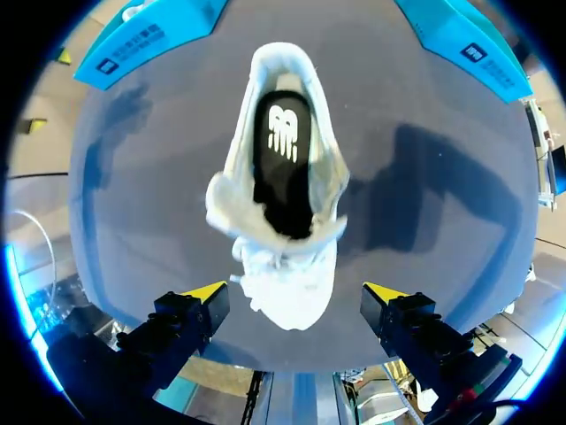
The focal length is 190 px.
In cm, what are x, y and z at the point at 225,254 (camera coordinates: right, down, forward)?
(-9.5, 5.0, 23.5)

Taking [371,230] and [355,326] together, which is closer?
[371,230]

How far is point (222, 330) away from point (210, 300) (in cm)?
23.9

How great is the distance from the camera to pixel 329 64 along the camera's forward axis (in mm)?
196

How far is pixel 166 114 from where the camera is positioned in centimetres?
20.9

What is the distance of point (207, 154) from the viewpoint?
218mm

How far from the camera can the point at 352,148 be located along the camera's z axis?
21.4 cm

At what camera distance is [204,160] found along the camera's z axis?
21.9 cm

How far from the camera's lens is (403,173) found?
21.6 cm

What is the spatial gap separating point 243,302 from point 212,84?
32.6 centimetres

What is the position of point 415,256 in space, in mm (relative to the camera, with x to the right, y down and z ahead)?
(177, 57, 231)

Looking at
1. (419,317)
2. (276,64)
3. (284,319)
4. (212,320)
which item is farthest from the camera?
(284,319)

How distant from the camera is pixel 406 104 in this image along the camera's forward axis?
20.1 cm

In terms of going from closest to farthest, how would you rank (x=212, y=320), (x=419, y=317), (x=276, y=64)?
(x=419, y=317) < (x=212, y=320) < (x=276, y=64)

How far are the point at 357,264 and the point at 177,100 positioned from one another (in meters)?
0.366

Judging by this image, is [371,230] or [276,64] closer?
[276,64]

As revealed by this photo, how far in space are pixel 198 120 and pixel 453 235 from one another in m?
0.431

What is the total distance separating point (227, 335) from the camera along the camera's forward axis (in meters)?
0.255

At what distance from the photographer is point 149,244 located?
238 millimetres

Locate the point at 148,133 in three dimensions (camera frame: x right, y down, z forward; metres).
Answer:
(-0.245, -0.141, 0.213)

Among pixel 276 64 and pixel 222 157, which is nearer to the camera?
pixel 276 64

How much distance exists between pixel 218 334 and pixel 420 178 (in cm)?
40.3

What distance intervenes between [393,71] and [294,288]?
1.095 ft
